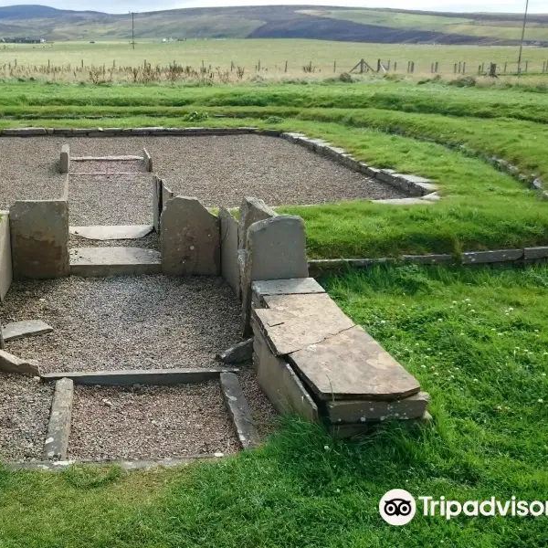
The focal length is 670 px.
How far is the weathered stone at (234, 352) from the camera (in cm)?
657.8
